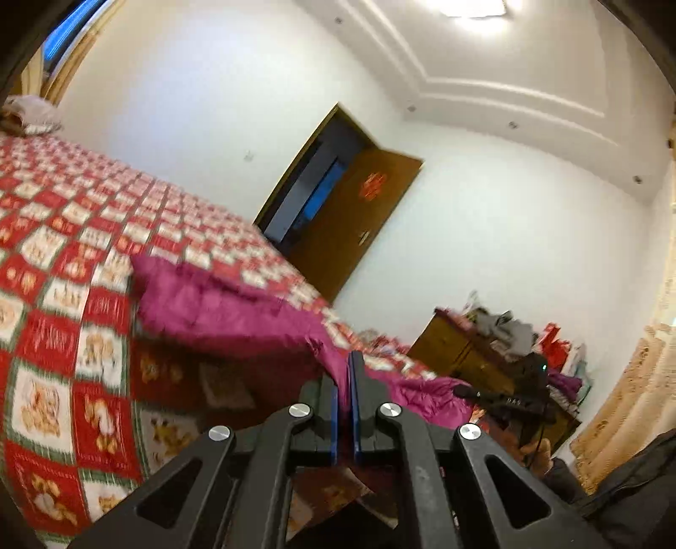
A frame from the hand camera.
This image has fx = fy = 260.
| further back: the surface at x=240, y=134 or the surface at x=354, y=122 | The surface at x=354, y=122. |
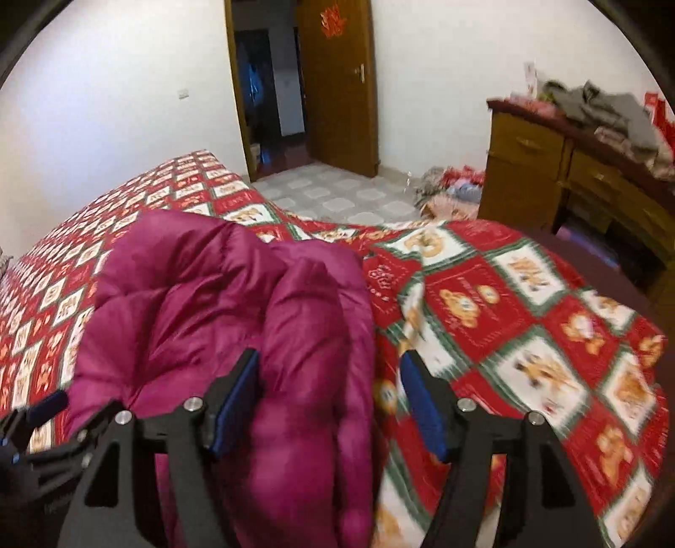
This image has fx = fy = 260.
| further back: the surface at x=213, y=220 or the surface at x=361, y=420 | The surface at x=213, y=220. |
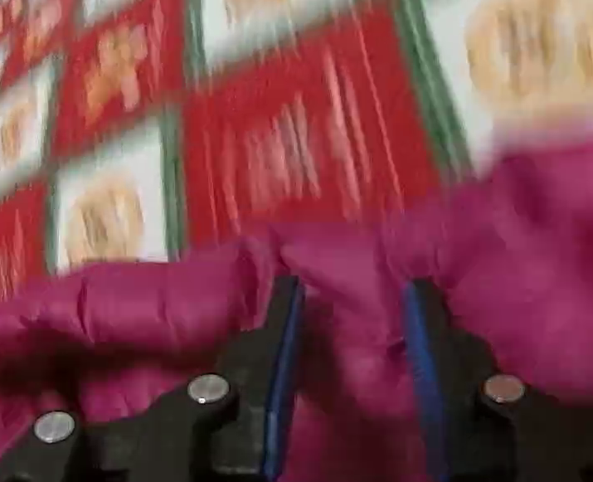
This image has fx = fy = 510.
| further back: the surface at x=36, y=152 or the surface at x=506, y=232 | The surface at x=36, y=152. |
